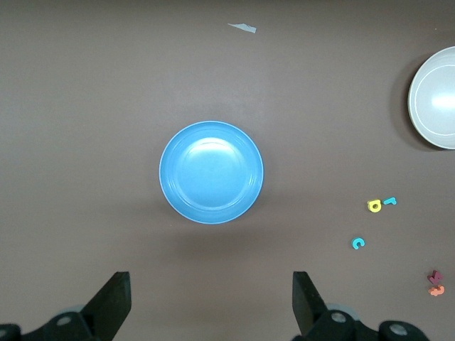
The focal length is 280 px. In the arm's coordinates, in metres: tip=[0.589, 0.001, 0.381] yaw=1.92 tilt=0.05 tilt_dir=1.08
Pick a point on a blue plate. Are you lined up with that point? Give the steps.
Blue plate: pixel (210, 163)
Where the gripper would land: (218, 181)
Offset right in the image ~ -0.014 m
Offset up in the image ~ 0.036 m
Image right, in the arm's axes = (cos(yaw), sin(yaw)) = (cos(1.92), sin(1.92)) = (-0.342, 0.940)
Image up, in the arm's axes = (-sin(yaw), cos(yaw)) = (-0.940, -0.342)
Move = offset right * image right + offset up * image up = -0.014 * (-0.342, 0.940) + 0.036 * (-0.940, -0.342) = (-0.029, -0.025) m
New position = tip + move = (0.589, 0.001) + (-0.029, -0.025) = (0.560, -0.024) m
Distance to move = sqrt((-0.029)**2 + (-0.025)**2) = 0.038 m
Lined up (within 0.02 m)? 0.038 >= 0.02, so no
